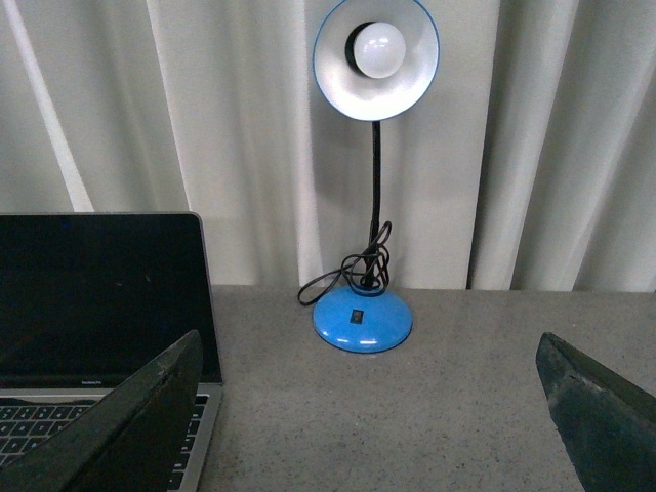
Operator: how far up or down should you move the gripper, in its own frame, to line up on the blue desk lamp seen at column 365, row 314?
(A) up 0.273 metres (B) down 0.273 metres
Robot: (B)
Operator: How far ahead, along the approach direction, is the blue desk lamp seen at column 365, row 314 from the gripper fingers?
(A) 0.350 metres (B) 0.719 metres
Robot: (A)
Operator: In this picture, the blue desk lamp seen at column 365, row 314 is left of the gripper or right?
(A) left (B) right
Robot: (B)
